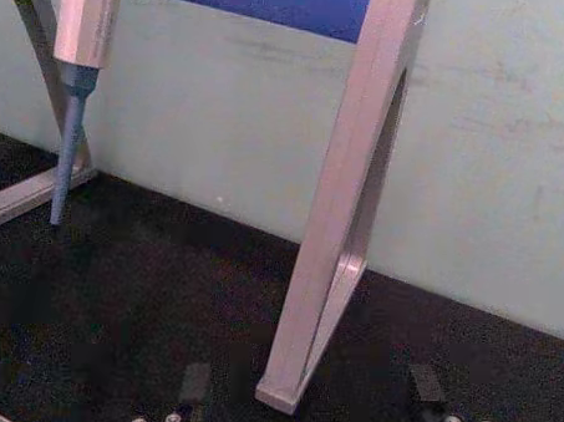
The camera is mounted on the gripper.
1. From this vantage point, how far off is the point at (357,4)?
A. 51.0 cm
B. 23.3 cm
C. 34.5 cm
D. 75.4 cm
B.
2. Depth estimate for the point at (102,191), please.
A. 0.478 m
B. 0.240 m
A.
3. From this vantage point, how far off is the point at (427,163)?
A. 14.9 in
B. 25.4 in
A.
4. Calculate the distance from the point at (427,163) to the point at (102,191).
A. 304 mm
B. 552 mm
A.
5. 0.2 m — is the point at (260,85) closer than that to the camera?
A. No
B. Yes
A.
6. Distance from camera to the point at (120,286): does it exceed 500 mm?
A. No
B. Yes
A.
